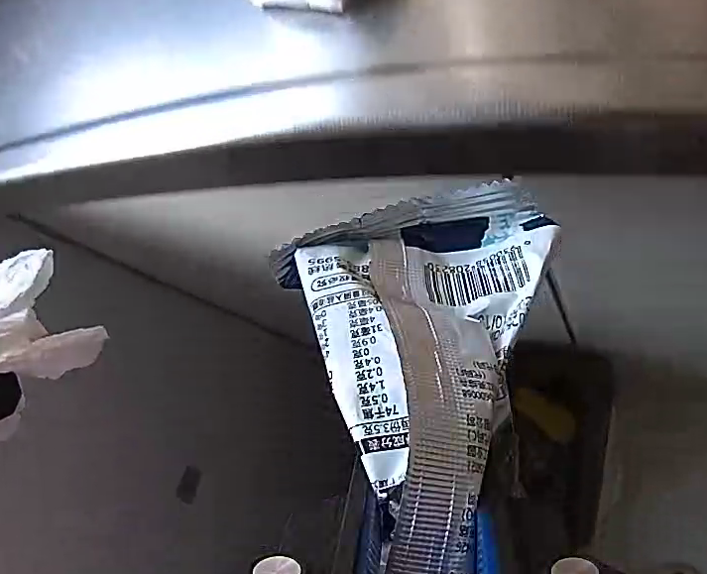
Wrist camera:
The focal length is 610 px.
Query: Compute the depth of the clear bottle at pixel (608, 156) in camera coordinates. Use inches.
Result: Not in the image.
